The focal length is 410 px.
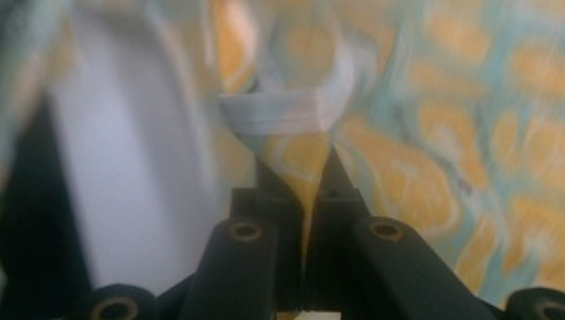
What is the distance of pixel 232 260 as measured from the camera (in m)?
0.07

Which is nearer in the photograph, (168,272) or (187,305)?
(187,305)

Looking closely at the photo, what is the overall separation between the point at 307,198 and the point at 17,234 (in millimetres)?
145

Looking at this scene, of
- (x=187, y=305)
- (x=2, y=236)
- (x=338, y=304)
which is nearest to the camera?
(x=187, y=305)

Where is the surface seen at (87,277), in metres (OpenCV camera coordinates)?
(-0.084, 0.051, 0.172)

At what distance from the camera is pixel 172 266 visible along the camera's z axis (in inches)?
6.98

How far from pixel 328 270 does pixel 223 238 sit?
0.078 feet

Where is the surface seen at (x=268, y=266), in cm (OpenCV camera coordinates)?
(-0.2, 1.7, 6.6)

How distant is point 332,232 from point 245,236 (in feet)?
0.06

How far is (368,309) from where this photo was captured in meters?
0.07

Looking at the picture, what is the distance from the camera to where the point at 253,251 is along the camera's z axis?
0.07m

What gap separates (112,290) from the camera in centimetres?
6.3

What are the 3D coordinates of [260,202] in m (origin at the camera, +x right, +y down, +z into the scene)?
(-0.005, 0.009, 0.086)

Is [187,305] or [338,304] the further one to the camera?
[338,304]

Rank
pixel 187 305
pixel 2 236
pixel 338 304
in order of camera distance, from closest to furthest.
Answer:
pixel 187 305 → pixel 338 304 → pixel 2 236

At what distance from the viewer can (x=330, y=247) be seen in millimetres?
84

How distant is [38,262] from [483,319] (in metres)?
0.17

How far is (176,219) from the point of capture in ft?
0.58

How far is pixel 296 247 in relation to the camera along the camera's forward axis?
8.7 centimetres

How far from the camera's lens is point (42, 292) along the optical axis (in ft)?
0.55
